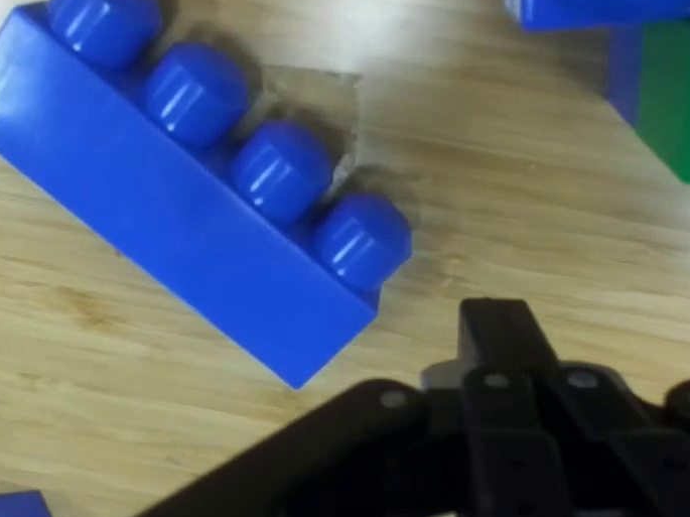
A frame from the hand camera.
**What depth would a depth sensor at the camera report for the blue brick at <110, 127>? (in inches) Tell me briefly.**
7.9 in or so.

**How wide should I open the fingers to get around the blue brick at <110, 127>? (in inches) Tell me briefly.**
2.3 in, roughly.

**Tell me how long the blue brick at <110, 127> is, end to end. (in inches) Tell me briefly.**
5.0 in.

